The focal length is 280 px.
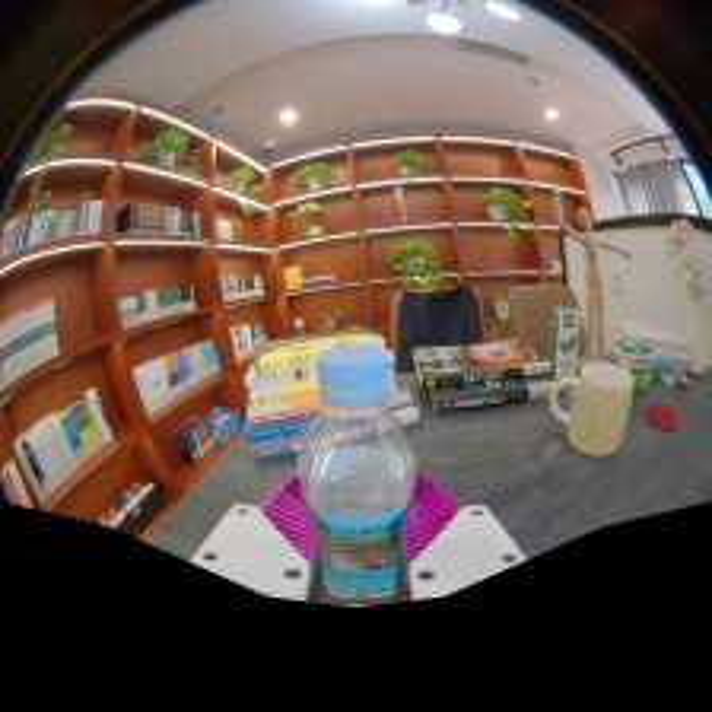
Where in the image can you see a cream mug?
(595, 408)

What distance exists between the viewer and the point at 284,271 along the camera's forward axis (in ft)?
8.157

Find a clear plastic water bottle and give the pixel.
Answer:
(357, 478)

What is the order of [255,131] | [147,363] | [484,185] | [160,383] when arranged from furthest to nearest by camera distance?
1. [484,185]
2. [255,131]
3. [160,383]
4. [147,363]

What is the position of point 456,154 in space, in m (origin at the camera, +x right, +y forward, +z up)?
(0.926, 1.974, 1.887)

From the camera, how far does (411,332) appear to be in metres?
1.056

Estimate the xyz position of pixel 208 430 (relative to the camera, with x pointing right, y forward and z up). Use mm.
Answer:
(-964, 1556, -491)

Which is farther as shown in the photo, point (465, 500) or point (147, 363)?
point (147, 363)

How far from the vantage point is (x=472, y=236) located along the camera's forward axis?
7.168 ft

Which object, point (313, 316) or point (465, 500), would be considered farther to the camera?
point (313, 316)

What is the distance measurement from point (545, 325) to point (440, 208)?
1704 millimetres

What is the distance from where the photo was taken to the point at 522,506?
0.621 feet

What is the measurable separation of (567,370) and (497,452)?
0.280 m

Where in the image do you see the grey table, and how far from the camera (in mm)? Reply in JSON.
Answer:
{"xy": [557, 494], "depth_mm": 186}

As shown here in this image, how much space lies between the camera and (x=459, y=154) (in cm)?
196.8

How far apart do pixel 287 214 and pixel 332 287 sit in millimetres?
902

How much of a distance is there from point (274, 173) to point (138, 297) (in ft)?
6.296

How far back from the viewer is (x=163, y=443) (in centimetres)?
131.1

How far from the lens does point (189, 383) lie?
4.858ft

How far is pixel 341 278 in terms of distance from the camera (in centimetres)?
252.5
